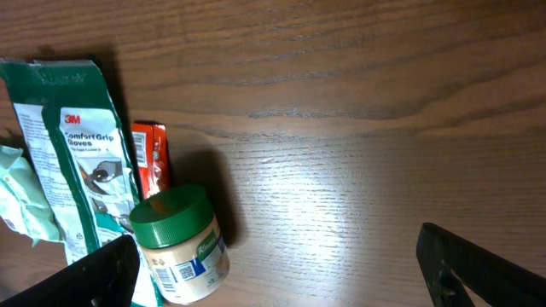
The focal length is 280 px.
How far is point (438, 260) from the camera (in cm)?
8.3
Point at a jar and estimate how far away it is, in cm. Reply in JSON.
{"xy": [173, 218], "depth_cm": 21.1}
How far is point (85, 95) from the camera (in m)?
0.24
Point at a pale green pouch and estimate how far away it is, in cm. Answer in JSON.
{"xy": [26, 209], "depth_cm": 30.7}
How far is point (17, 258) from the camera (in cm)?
40.0
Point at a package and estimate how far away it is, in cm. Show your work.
Location: (148, 132)
Opposite edges: (137, 161), (167, 156)
Span in pixels = √((167 − 137)² + (161 − 156)²) = 30 px
Actual span ≈ 2.9 cm
Distance = focal length × actual span / span in pixels = 280 × 2.9 / 30 = 27.1 cm
